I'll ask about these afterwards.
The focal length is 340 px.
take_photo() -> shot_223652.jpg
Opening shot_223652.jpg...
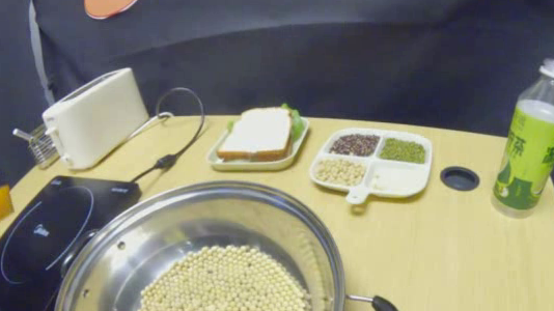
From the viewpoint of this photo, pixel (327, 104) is 73 cm away.
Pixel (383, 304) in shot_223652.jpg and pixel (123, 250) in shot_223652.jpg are 28 cm apart.
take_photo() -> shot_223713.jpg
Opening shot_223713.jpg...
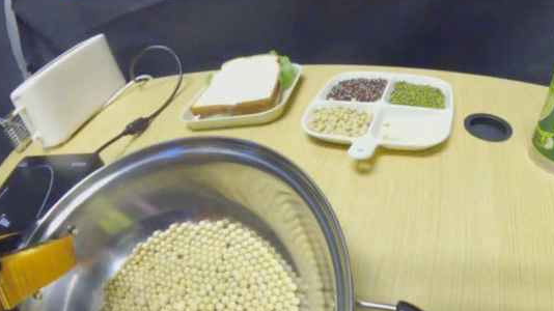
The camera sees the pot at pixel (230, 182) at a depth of 25 cm.
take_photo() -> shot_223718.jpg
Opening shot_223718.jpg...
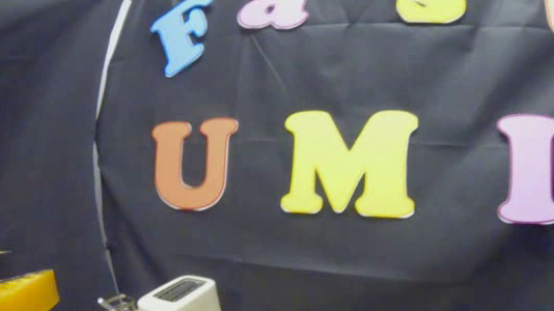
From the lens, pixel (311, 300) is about 84 cm away.
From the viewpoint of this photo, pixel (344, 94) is 88 cm away.
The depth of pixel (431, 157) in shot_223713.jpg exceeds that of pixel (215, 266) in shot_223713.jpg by 5 cm.
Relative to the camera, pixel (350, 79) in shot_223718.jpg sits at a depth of 88 cm.
